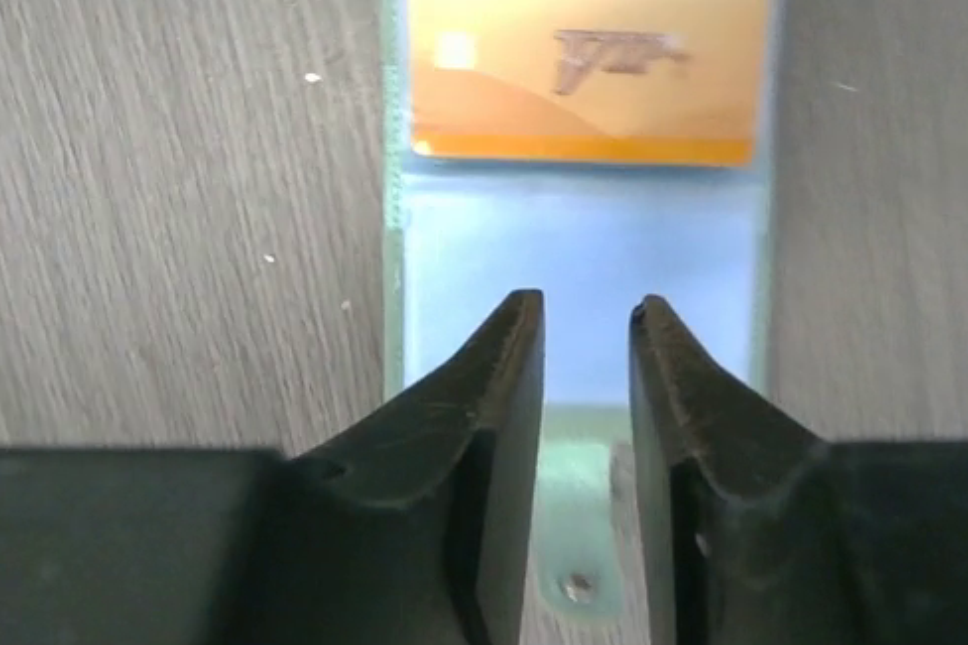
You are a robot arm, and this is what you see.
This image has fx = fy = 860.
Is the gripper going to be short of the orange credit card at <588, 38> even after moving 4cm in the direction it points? yes
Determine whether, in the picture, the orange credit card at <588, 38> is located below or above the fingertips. above
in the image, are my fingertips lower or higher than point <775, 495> higher
